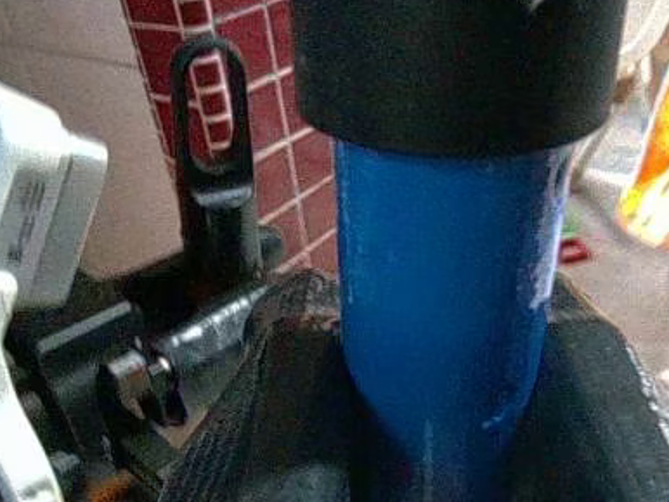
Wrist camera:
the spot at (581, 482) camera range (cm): 6.0
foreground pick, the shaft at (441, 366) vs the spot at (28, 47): shaft at (441, 366)
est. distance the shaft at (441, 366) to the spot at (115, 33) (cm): 48.1
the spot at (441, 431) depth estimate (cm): 6.6
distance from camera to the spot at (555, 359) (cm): 7.1
